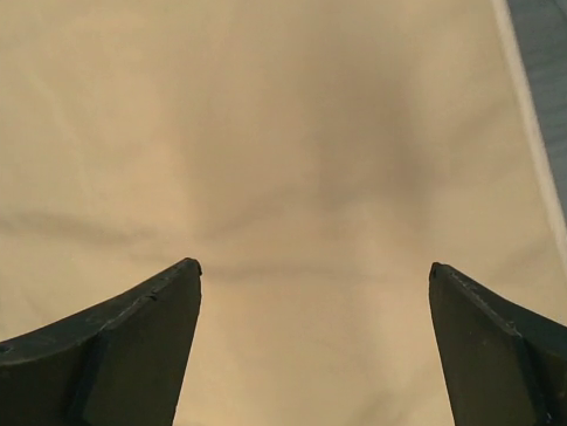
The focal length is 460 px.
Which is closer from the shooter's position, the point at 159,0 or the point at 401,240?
the point at 401,240

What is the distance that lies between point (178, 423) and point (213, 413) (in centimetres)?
3.3

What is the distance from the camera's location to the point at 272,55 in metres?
0.279

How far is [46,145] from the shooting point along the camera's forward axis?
355mm

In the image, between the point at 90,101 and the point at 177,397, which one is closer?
the point at 177,397

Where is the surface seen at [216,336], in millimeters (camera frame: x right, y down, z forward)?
(-46, 86, 320)

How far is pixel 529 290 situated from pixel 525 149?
7.8cm

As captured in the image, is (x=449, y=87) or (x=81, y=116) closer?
(x=449, y=87)

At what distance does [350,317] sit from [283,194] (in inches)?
3.43

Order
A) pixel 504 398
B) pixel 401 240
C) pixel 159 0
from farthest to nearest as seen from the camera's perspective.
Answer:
pixel 159 0, pixel 401 240, pixel 504 398

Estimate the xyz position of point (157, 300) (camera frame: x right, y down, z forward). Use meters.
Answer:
(-0.031, 0.021, 0.114)

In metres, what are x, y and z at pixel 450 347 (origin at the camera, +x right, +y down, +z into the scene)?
(0.047, 0.038, 0.124)

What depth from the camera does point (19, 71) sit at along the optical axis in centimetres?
35.5

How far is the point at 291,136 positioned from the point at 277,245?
0.227 ft

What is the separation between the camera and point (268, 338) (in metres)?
0.306

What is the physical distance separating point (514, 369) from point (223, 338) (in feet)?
0.847

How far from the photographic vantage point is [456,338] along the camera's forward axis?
4.64 inches

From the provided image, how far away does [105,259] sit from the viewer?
34.8 centimetres

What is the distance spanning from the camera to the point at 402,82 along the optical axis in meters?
0.253

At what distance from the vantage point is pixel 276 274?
29.7 centimetres

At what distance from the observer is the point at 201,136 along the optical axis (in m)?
0.305

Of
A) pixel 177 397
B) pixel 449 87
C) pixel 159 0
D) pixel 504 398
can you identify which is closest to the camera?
pixel 504 398

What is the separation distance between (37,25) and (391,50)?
0.839 ft
